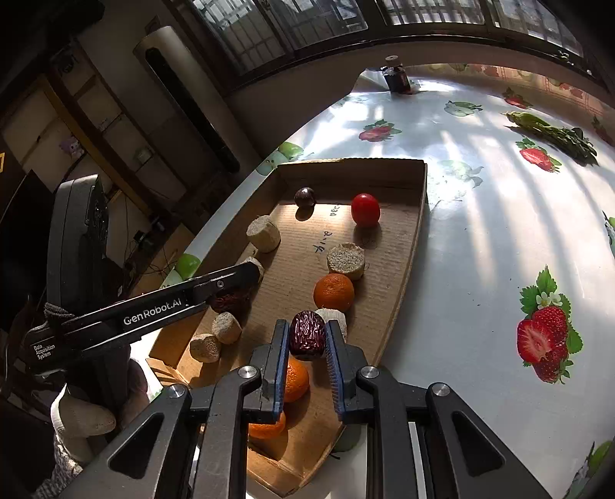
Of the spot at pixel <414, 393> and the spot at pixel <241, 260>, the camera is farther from the spot at pixel <241, 260>.
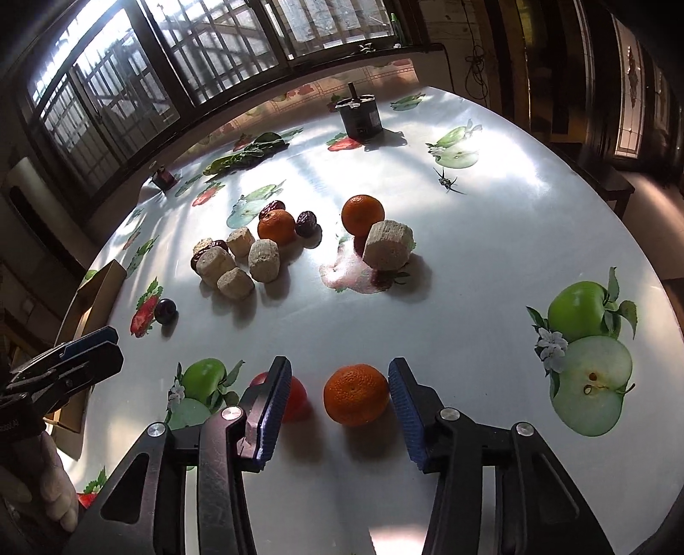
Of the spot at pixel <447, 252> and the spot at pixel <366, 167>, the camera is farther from the spot at pixel <366, 167>.
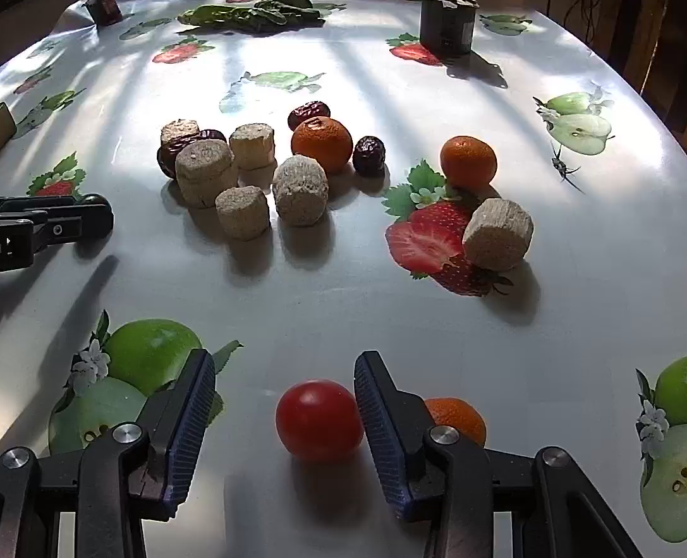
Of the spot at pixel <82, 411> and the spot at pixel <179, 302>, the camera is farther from the spot at pixel <179, 302>.
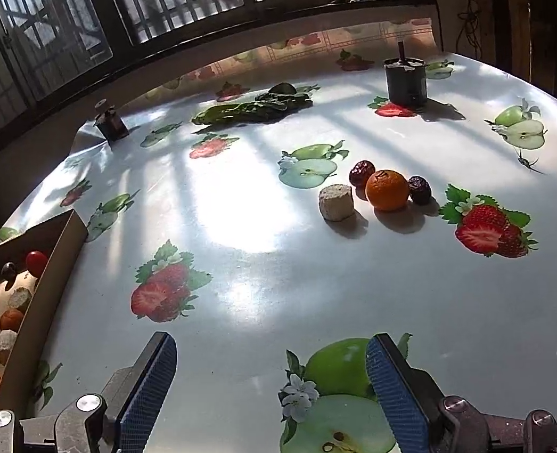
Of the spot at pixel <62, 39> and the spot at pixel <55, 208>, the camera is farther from the spot at pixel <62, 39>.
